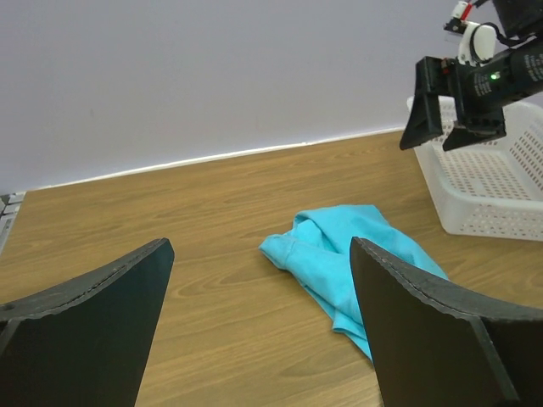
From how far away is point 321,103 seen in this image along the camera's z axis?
2.350 ft

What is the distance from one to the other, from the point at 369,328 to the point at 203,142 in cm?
62.4

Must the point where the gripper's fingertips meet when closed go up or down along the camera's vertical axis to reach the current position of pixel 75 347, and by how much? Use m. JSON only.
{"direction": "down", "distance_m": 0.017}

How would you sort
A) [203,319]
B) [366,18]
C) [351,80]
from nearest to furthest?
[203,319] → [366,18] → [351,80]

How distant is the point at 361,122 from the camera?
77.8 cm

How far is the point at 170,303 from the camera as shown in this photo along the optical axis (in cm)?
43.7

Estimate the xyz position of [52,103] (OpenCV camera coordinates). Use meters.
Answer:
(-0.379, -0.180, 0.561)

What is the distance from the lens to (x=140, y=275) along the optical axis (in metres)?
0.115

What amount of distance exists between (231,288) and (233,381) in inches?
4.84

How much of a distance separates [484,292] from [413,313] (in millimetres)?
455

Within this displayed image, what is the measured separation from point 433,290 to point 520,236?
0.547m

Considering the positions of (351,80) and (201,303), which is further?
(351,80)

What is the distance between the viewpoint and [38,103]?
1.821 ft

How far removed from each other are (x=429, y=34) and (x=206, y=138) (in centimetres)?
51.5

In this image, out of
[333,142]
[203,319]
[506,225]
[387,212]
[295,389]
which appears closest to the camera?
[295,389]

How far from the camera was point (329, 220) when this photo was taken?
49.1 cm

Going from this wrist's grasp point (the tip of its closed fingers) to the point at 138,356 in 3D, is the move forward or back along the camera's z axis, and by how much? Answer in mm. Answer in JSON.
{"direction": "back", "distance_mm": 36}

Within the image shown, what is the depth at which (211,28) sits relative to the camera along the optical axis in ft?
1.844

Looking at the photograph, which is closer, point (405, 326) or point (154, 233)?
point (405, 326)

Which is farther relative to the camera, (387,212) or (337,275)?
(387,212)

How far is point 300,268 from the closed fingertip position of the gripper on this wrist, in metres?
0.297

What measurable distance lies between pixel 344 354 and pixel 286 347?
0.069 m

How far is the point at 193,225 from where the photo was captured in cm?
55.0

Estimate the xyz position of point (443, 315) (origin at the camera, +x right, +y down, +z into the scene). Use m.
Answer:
(0.036, 0.023, 0.070)

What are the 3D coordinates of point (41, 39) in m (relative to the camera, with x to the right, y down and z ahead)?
(-0.355, -0.259, 0.503)

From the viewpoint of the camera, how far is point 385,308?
10.5 centimetres

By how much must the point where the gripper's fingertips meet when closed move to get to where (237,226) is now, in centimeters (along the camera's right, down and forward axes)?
(-5.5, 1.4, 39.7)
